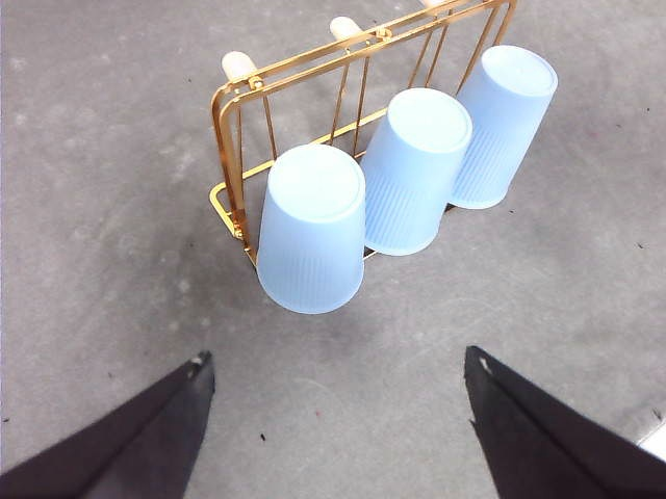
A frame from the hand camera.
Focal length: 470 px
<question>camera-to-surface at (199,332) minus camera-to-cups at (310,240)?</question>
<answer>0.126 m</answer>
<question>The cupholder at (233,157) is how far from the camera?</question>
<answer>0.305 m</answer>
<question>Find the distance between the cupholder at (233,157) and the cups at (310,240).</question>
<answer>0.092 m</answer>
<question>What depth would a depth sensor at the camera report for the surface at (308,193)?</question>
<answer>0.250 m</answer>
<question>Could you check which is nearer to the camera, the surface at (414,143) or the surface at (190,324)?</question>
<answer>The surface at (414,143)</answer>
